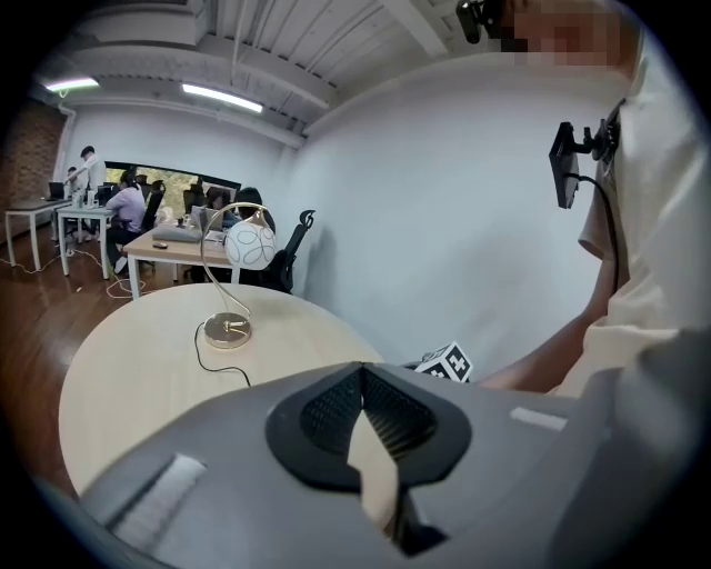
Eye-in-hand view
Q1. What distance is the lamp at column 247, row 248 from the camera at?
A1. 13.4 inches

Q2. How far is the point at column 229, row 157 beyond the point at column 402, row 150 as seen from the camera?
A2. 53.3 inches

Q3. For this image, determine the depth of the point at column 258, row 153.
A3. 102.4 inches

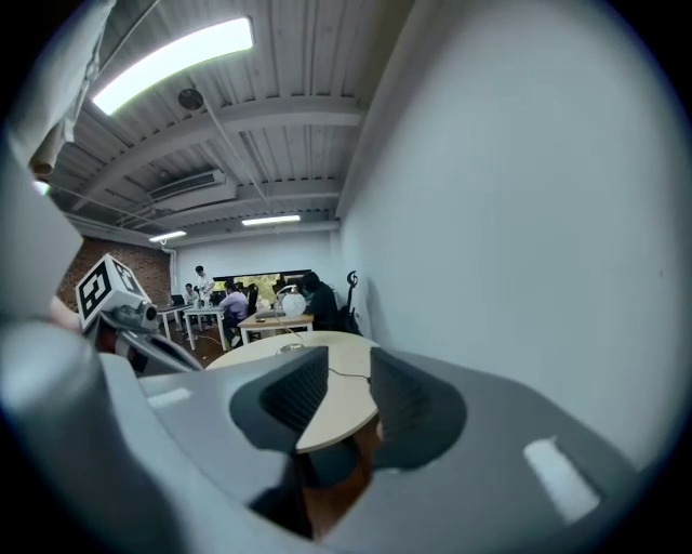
Q4. What distance is the point at column 224, row 325 from the camera at?
A4. 95.4 inches

Q5. How far is the distant lamp at column 290, row 306 beyond the point at column 487, row 202 as seen from the camera?
A5. 14.3 inches

Q6. For this image, determine the depth of the point at column 234, row 311.
A6. 98.7 inches

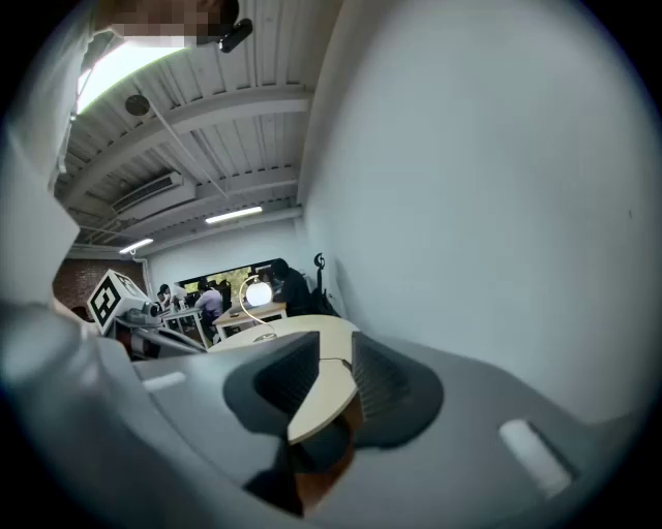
Q7. What distance is the point at column 199, row 310 from the camera at?
A7. 84.5 inches

Q8. How far is the point at column 344, row 308 beyond the lamp at column 257, row 294 as seen from the camera?
A8. 51.6 inches

Q9. For this image, determine the depth of the point at column 268, row 204.
A9. 159.8 inches

